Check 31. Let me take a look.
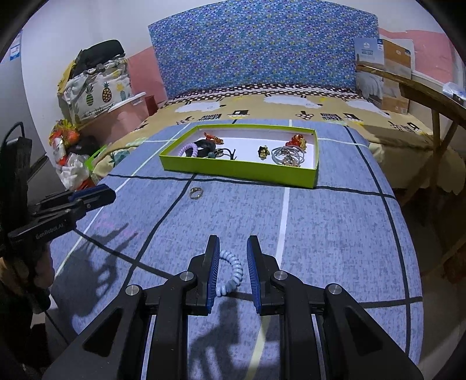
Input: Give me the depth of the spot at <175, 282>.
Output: 71 millimetres
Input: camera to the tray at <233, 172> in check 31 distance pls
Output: 275 millimetres
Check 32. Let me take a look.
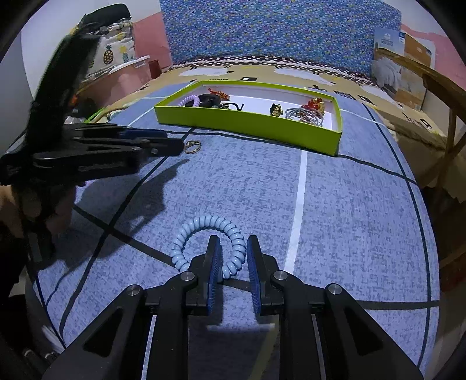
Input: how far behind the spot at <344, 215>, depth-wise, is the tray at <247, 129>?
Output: 78 millimetres
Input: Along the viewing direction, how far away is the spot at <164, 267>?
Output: 118 millimetres
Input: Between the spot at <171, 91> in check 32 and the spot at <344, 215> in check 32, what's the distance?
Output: 479 millimetres
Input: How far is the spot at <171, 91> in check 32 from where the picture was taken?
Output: 406 millimetres
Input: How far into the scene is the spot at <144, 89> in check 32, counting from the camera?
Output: 727 millimetres
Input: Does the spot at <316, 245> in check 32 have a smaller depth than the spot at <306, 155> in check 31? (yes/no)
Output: yes
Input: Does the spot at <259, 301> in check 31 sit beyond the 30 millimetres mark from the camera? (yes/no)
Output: yes
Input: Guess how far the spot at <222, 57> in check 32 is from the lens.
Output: 1119 millimetres
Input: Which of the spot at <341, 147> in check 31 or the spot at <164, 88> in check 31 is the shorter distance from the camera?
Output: the spot at <341, 147> in check 31
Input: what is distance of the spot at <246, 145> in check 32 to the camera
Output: 205 millimetres
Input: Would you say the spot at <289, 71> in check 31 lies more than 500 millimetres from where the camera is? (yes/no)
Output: yes
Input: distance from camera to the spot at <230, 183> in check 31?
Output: 271 millimetres
